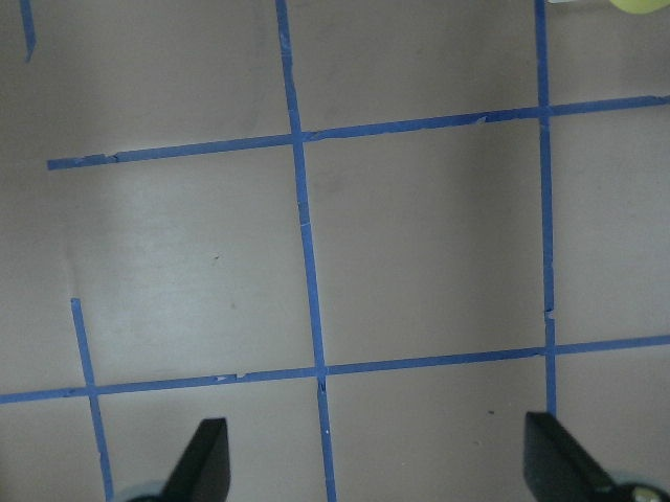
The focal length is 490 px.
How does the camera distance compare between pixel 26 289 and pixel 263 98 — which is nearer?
pixel 263 98

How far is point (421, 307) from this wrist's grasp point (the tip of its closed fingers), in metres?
0.346

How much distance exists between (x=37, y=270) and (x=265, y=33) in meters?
0.333

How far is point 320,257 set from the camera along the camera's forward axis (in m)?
0.492

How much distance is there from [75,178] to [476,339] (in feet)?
1.432

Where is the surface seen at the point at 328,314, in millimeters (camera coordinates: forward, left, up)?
(501, 9, -65)

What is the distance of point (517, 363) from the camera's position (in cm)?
50.5

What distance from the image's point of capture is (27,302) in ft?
1.661

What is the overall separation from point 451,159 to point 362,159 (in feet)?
0.283

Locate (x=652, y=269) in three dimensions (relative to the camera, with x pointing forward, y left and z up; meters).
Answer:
(0.486, -0.316, -0.018)

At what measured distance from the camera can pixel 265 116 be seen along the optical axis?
1.545 ft

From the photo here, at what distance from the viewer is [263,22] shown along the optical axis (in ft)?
1.499

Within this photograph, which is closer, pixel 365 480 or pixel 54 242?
pixel 54 242

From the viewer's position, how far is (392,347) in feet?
1.659

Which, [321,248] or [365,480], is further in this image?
[365,480]

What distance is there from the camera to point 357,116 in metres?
0.469

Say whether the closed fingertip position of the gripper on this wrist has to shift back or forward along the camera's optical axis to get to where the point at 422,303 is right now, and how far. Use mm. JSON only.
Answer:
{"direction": "forward", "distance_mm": 337}

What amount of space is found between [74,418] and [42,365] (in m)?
0.068

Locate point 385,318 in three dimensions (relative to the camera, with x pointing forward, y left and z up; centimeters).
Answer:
(50.1, -5.0, -6.9)

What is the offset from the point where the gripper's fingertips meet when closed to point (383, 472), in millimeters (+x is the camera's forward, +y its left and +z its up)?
(368, -39, -183)

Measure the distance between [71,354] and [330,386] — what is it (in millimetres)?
276

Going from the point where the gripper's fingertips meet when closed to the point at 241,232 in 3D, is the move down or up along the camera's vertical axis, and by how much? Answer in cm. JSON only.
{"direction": "up", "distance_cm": 7.6}

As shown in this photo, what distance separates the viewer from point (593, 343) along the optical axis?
1.640ft

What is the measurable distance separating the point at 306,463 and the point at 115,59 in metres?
0.457

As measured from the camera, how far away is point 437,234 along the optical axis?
48.6 cm
